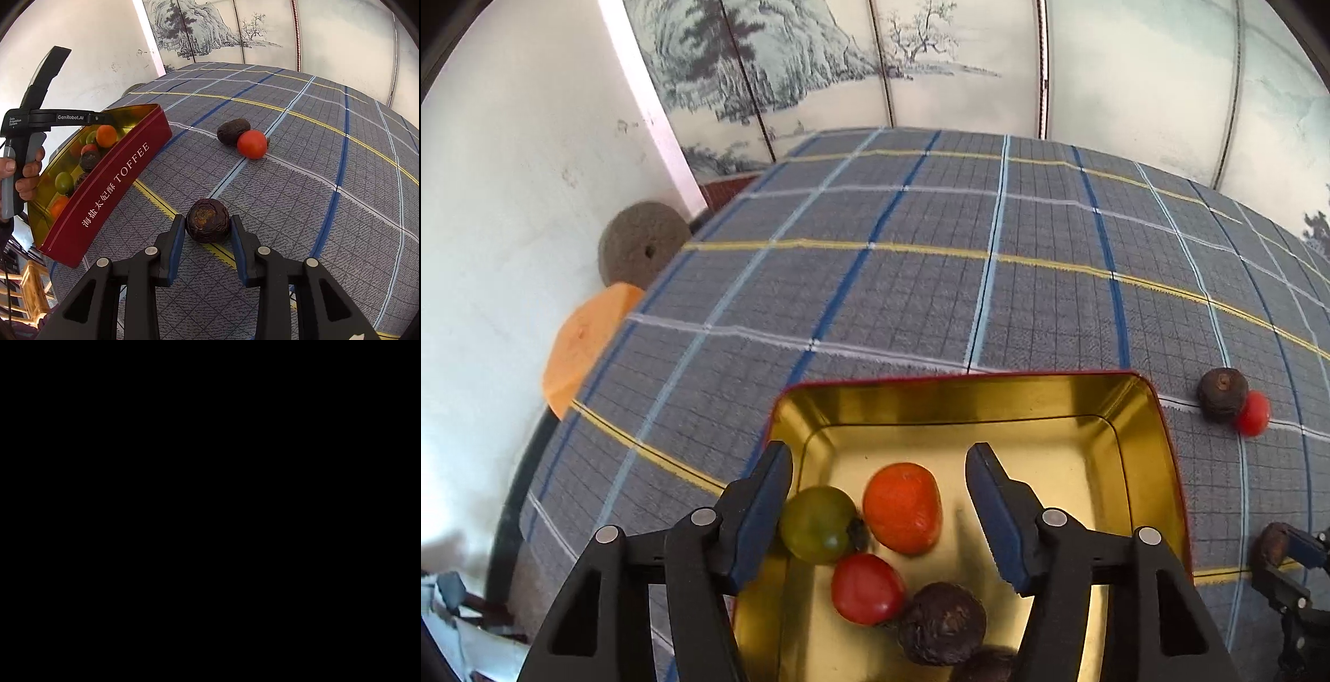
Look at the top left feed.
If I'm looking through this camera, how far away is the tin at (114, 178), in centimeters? The camera is 15.4 centimeters from the tin at (114, 178).
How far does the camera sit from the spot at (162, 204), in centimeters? I'd say 15.2 centimeters.
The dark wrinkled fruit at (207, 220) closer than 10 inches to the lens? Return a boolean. True
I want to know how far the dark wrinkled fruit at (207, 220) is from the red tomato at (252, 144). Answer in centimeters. I get 8.7 centimeters.
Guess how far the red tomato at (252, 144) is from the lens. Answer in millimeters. Roughly 155 millimeters from the viewpoint.
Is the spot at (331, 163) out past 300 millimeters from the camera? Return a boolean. False
